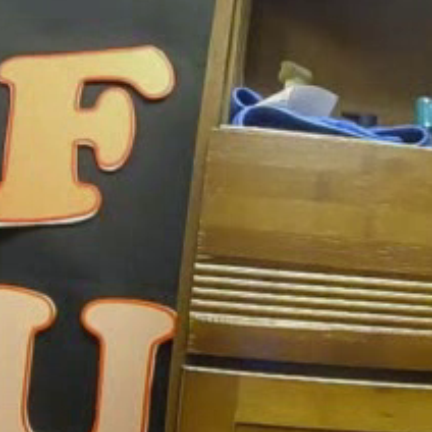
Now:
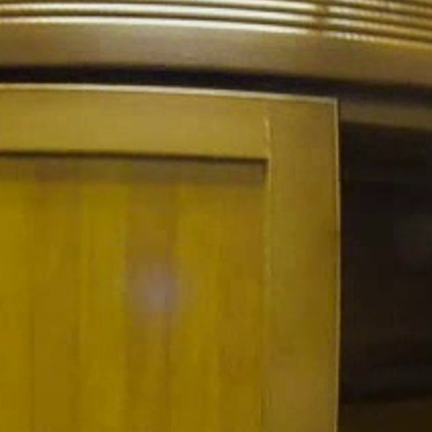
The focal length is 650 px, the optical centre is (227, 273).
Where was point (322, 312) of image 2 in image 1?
out of view
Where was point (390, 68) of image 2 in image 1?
out of view
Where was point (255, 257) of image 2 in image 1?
out of view
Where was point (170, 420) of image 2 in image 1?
out of view
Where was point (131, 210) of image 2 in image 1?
out of view
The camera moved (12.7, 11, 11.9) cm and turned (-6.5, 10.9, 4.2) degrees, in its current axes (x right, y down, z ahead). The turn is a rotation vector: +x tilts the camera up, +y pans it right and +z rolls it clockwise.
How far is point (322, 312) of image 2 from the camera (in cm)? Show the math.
Same point in image 1: out of view, so can't triangulate
Depth by eye ≈ 27.1 cm
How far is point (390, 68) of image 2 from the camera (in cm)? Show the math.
Same point in image 1: out of view, so can't triangulate
Depth by eye ≈ 26.8 cm
